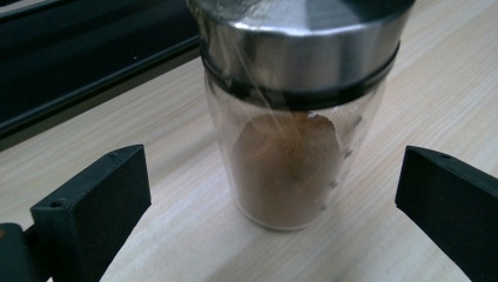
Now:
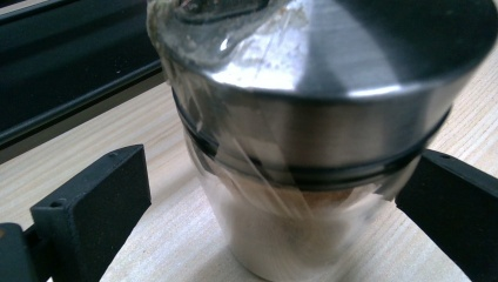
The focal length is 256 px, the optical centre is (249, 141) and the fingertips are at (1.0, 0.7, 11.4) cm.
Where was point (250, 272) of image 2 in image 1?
[252, 223]
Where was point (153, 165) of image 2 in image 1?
[166, 138]
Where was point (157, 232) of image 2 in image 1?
[173, 191]
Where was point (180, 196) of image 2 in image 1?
[192, 163]
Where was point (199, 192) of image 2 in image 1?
[208, 160]
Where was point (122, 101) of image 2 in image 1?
[139, 84]
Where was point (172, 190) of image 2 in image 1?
[184, 158]
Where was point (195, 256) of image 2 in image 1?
[205, 210]
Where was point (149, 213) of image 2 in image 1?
[165, 177]
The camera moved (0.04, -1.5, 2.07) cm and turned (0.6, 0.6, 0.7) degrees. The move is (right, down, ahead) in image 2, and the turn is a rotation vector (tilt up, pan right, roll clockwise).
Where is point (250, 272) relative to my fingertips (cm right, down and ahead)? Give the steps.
In image 1: (252, 223)
Lens distortion: small
Corrected for the turn = (252, 223) rotated by (-0.6, -0.6, -0.7) degrees = (250, 226)
Disparity in y = 226 − 272 = -46 px
Pixels from centre = 226 − 141 = 85 px
Depth = (focal length × move down − pixels from centre × move ahead) / disparity = (256 × (-1.5) − 85 × 2.07) / (-46) = (-384 − 175.95) / (-46) = -559.95 / (-46) = 12.2 cm
Right of the camera = (x − centre x) × depth / focal length = (250 − 249) × 12.2 / 256 = 0.0 cm
Down from the camera = (y − centre y) × depth / focal length = (272 − 141) × 12.2 / 256 = 6.2 cm
Offset = (right, down, depth) − fingertips = (0.0, 6.2, 12.2) − (1.0, 0.7, 11.4) = (-1.0, 5.5, 0.8) cm
Between the fingers? no
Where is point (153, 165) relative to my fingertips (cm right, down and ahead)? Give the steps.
In image 1: (166, 138)
Lens distortion: small
Corrected for the turn = (166, 138) rotated by (-0.6, -0.6, -0.7) degrees = (163, 142)
Disparity in y = 142 − 165 = -23 px
Pixels from centre = 142 − 141 = 1 px
Depth = (focal length × move down − pixels from centre × move ahead) / disparity = (256 × (-1.5) − 1 × 2.07) / (-23) = (-384 − 2.07) / (-23) = -386.07 / (-23) = 16.8 cm
Right of the camera = (x − centre x) × depth / focal length = (153 − 249) × 16.8 / 256 = -6.3 cm
Down from the camera = (y − centre y) × depth / focal length = (165 − 141) × 16.8 / 256 = 1.6 cm
Offset = (right, down, depth) − fingertips = (-6.3, 1.6, 16.8) − (1.0, 0.7, 11.4) = (-7.3, 0.9, 5.4) cm
Between the fingers? no
